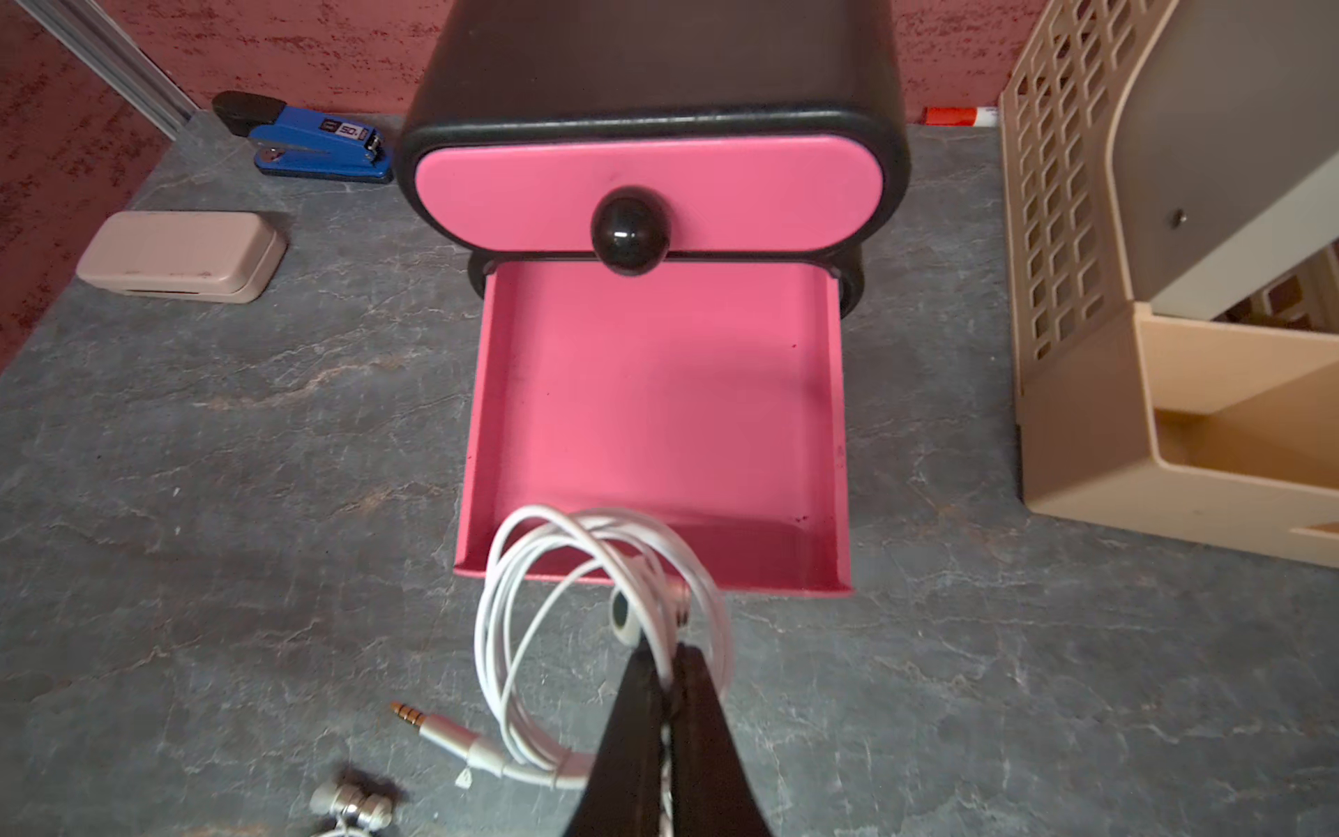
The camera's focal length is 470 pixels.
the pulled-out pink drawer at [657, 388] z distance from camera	249 mm.
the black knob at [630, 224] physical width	28 mm.
